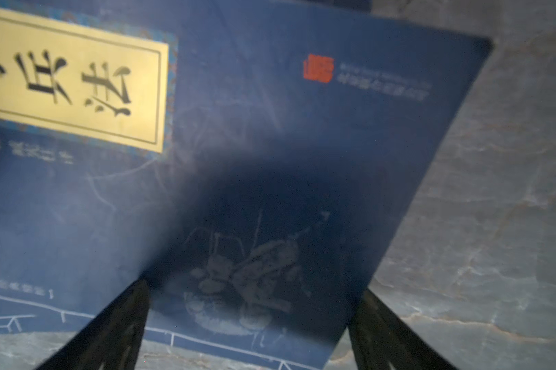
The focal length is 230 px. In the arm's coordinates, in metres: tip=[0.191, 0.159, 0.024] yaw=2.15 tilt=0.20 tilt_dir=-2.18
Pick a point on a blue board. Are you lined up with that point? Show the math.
Blue board: pixel (315, 97)
Going straight down, the gripper lands at: (242, 292)
Offset right in the image ≈ 0.022 m
Offset up in the image ≈ 0.073 m
Image right, in the arm's axes = (cos(yaw), sin(yaw)) = (cos(2.15), sin(2.15)) = (-0.547, 0.837)
Image up, in the arm's axes = (-sin(yaw), cos(yaw)) = (-0.837, -0.547)
Move = offset right × image right + offset up × image up = 0.022 × (-0.547, 0.837) + 0.073 × (-0.837, -0.547) = (-0.073, -0.022) m
Goal = tip + move = (0.191, 0.159) + (-0.073, -0.022) = (0.118, 0.137) m
Distance to move = √((-0.073)² + (-0.022)²) = 0.076 m
Lined up (within 0.02 m)? 0.076 ≥ 0.02, so no
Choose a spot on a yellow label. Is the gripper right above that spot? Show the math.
Yellow label: pixel (5, 64)
Going straight down, the gripper lands at: (242, 292)
Offset right in the image ≈ -0.068 m
Offset up in the image ≈ 0.081 m
Image right, in the arm's axes = (cos(yaw), sin(yaw)) = (cos(2.15), sin(2.15)) = (-0.547, 0.837)
Image up, in the arm's axes = (-sin(yaw), cos(yaw)) = (-0.837, -0.547)
Move = offset right × image right + offset up × image up = -0.068 × (-0.547, 0.837) + 0.081 × (-0.837, -0.547) = (-0.031, -0.101) m
Goal = tip + move = (0.191, 0.159) + (-0.031, -0.101) = (0.160, 0.058) m
Distance to move = √((-0.031)² + (-0.101)²) = 0.106 m
Lined up (within 0.02 m)? 0.106 ≥ 0.02, so no
